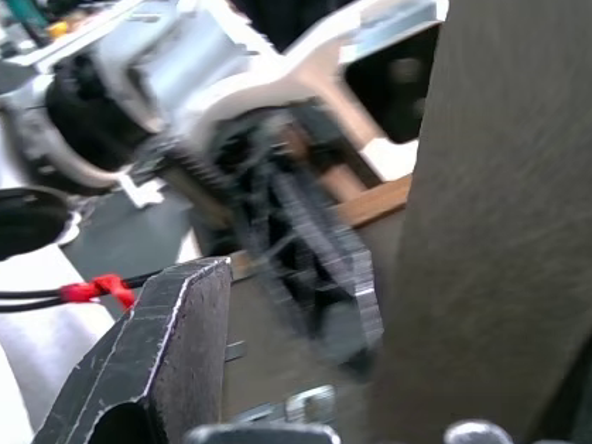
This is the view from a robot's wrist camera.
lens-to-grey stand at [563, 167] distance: 6.2 cm
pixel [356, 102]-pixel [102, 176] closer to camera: pixel [356, 102]
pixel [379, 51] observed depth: 16.4 cm
